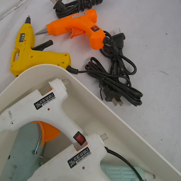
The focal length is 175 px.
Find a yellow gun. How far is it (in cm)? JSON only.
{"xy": [28, 55], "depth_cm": 31.0}
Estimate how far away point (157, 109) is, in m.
0.27
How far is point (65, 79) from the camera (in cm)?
24.0
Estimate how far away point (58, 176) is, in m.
0.19
